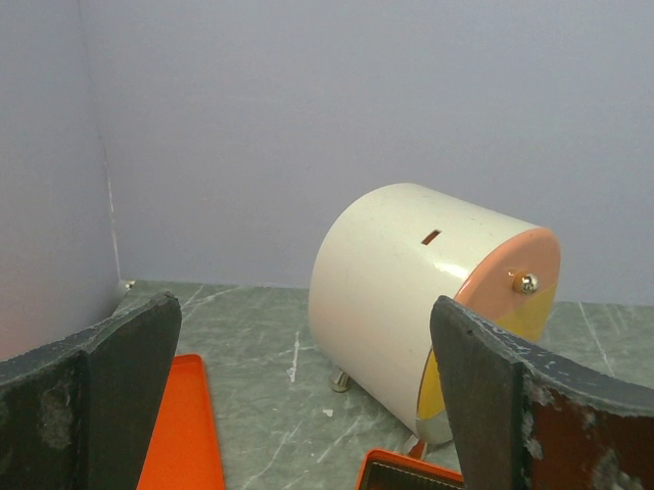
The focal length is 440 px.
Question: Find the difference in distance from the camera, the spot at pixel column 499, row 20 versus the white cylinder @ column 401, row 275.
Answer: Around 20 cm.

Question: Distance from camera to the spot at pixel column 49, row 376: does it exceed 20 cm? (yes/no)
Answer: No.

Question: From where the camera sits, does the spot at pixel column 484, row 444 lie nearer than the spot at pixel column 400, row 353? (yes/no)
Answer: Yes.

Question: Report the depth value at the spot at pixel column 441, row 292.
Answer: Around 37 cm.

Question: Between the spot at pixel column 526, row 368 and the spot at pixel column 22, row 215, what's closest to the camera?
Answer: The spot at pixel column 526, row 368.

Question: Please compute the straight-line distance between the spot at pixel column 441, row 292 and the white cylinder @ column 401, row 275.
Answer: Around 5 cm.

